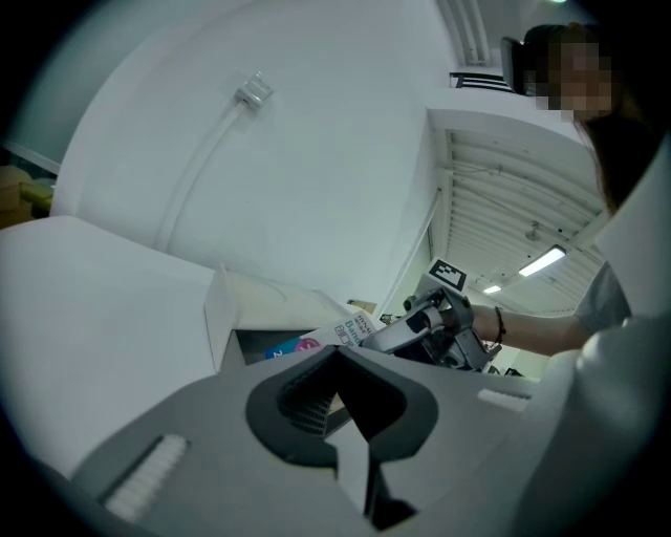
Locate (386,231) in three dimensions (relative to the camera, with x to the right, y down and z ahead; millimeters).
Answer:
(387, -278, 1154)

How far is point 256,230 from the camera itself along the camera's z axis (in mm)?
488

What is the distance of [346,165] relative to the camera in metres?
0.629

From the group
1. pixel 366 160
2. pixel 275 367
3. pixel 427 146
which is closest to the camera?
pixel 275 367

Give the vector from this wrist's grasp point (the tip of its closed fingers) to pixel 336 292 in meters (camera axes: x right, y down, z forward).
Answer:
(-0.003, 0.103, 0.896)

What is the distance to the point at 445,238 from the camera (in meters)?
3.126

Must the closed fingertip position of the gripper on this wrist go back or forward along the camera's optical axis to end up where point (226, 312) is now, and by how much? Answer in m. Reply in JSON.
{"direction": "forward", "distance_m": 0.044}

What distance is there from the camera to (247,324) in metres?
0.149

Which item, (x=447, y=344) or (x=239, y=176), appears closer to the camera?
(x=447, y=344)

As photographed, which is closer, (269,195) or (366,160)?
(269,195)

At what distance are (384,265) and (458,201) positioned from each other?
1.943 metres

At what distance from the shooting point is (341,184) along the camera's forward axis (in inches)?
25.94

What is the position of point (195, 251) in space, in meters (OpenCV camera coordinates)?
(-0.405, -0.048, 0.371)

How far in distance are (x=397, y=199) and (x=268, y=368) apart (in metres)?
1.271

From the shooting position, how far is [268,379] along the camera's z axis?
6.0 centimetres

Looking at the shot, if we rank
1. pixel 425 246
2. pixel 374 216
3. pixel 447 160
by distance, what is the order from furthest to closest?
pixel 425 246
pixel 447 160
pixel 374 216

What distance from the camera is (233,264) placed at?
47.5cm

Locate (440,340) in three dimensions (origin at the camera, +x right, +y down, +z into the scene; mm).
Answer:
(145, 100, 183)

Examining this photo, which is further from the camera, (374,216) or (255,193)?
(374,216)

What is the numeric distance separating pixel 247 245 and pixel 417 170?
1.425 m

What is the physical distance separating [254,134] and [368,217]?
0.721 meters

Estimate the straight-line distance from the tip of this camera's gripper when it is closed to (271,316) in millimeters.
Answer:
119

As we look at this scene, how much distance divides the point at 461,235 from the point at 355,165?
133.05 inches

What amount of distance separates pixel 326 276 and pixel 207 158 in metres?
0.716

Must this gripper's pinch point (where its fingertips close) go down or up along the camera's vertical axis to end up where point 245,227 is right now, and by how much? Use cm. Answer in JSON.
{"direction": "up", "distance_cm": 18.3}

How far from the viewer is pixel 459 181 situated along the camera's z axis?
5.540 feet

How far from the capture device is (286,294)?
11.15 inches
